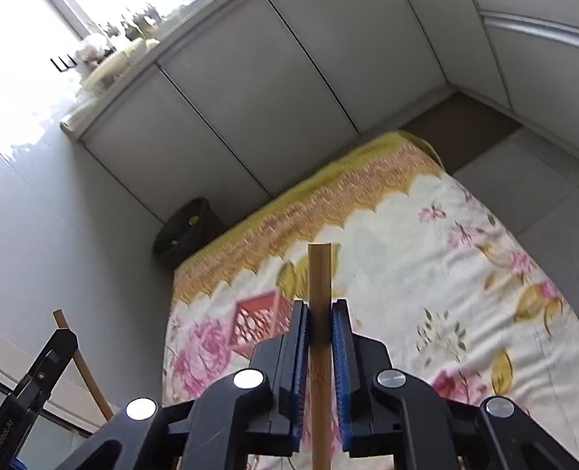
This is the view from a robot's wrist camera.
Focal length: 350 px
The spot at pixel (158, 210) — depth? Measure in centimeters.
I'd say 127.2 cm.
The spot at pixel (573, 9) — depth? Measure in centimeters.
I'd say 34.7 cm.
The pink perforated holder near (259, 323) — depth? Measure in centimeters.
I'd say 44.1 cm.
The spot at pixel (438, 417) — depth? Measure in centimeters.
I'd say 6.1 cm.
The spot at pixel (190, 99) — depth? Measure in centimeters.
I'd say 105.0 cm.
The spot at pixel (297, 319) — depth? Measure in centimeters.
I'd say 10.8 cm.
